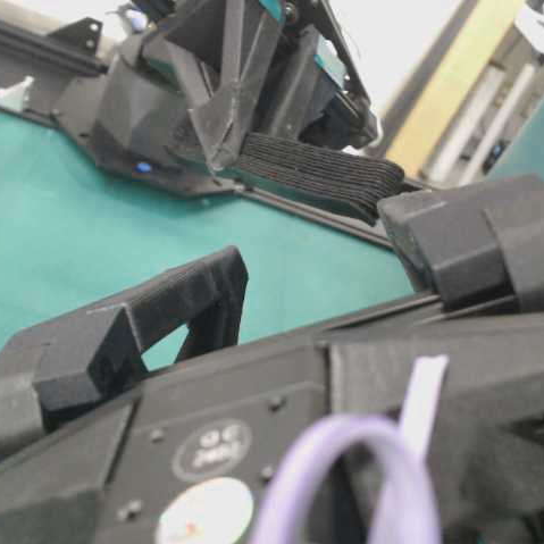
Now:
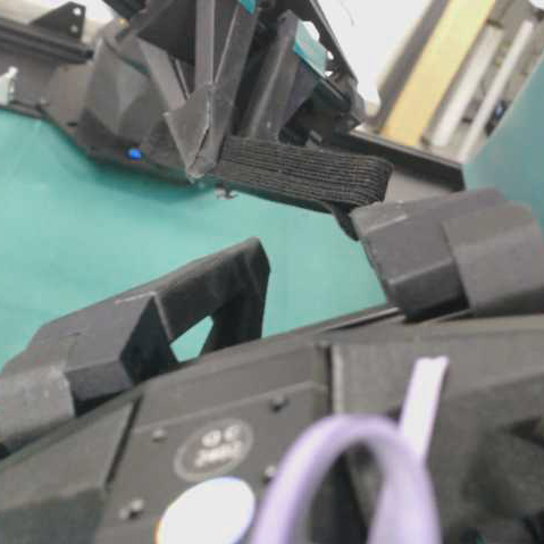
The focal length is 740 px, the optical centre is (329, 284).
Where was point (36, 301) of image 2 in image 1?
[39, 304]
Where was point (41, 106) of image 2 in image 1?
[54, 115]
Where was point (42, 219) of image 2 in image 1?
[49, 225]
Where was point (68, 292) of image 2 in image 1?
[71, 297]
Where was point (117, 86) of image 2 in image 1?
[130, 101]
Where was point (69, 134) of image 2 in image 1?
[80, 144]
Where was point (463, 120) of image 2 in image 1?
[462, 157]
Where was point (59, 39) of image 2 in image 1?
[75, 52]
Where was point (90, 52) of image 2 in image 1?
[104, 67]
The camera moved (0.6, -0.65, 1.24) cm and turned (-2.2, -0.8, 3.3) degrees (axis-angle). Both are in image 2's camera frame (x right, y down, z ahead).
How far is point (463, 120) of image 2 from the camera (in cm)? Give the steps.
Match in image 1: (462, 157)
Lens distortion: small
With the camera's turn undone = (462, 157) rotated by (2.2, 0.8, -3.3) degrees = (465, 119)
Shift in x = 465 - 463 = 2 px, too small to triangulate
Depth ≈ 243.3 cm
